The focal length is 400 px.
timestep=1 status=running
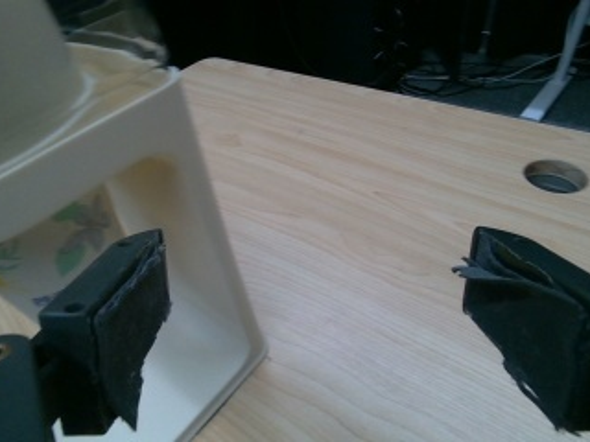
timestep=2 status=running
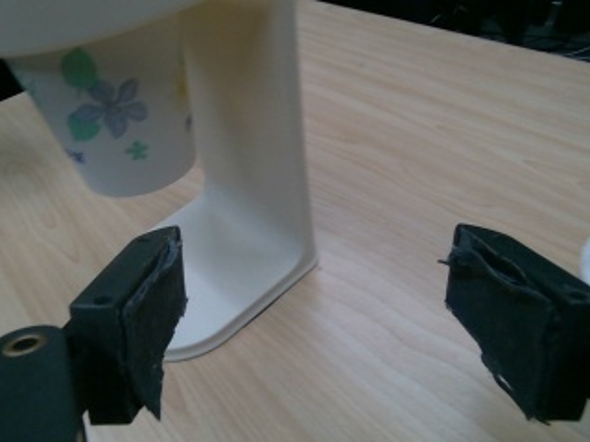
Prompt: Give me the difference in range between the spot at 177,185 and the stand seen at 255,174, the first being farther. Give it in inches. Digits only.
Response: 4.1

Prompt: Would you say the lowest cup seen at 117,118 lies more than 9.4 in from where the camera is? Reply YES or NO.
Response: NO

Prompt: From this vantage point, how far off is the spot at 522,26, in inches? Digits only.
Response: 62.3

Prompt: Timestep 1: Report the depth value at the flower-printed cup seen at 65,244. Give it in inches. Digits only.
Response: 6.1

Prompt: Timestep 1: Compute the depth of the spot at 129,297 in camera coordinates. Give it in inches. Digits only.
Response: 2.9

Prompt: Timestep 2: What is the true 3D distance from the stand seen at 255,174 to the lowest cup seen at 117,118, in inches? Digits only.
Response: 3.5

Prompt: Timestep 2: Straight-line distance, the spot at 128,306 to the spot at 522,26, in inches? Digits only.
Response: 76.1

